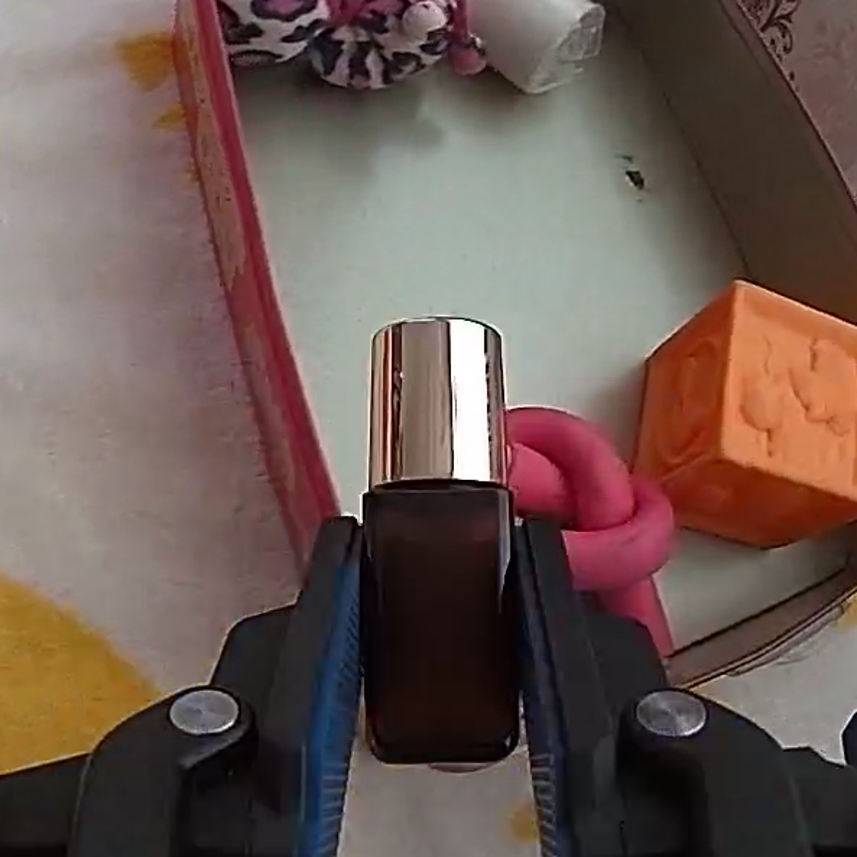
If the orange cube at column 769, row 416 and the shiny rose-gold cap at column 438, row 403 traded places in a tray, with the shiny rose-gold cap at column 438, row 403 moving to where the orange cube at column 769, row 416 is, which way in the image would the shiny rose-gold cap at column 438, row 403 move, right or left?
Right.
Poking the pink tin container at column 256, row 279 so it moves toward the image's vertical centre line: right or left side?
Left.
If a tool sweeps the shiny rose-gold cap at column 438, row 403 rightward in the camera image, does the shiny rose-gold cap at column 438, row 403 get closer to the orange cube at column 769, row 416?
Yes.
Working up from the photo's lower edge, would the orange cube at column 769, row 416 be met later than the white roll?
No.
